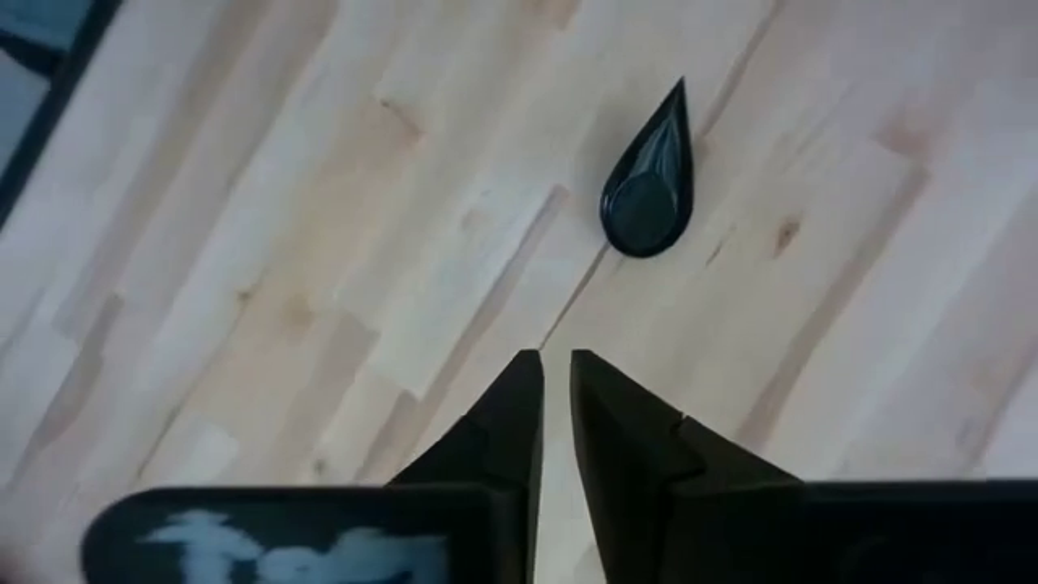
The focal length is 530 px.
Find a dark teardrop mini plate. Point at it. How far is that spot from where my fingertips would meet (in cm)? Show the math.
Where the fingertips would meet: pixel (566, 378), depth ≈ 10.9 cm
Dark teardrop mini plate: pixel (646, 193), depth ≈ 29.5 cm
Forward = object depth - fingertip depth = 29.5 - 10.9 = 18.6 cm
Right of the fingertips ≈ 6.3 cm
Down from the fingertips ≈ -7.1 cm
Total distance = √(forward² + right² + down²) = √(18.6² + 6.3² + (-7.1)²) = 20.9 cm
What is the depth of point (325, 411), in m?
0.34
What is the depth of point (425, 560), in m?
0.04
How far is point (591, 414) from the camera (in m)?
0.09
